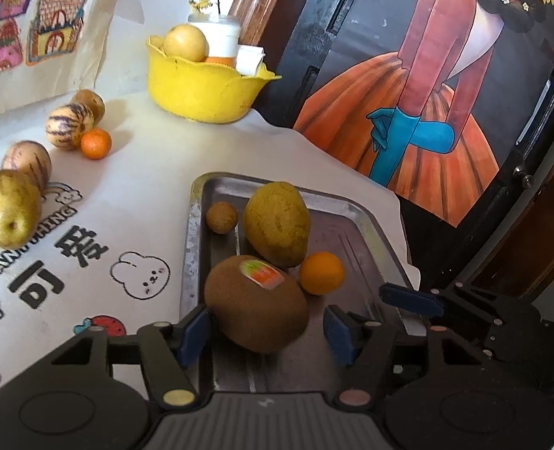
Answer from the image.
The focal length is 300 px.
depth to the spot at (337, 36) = 61.8 cm.
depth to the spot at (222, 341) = 16.9 cm.
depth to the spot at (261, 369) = 16.5 cm.
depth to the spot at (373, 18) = 57.5 cm.
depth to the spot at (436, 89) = 64.0 cm.
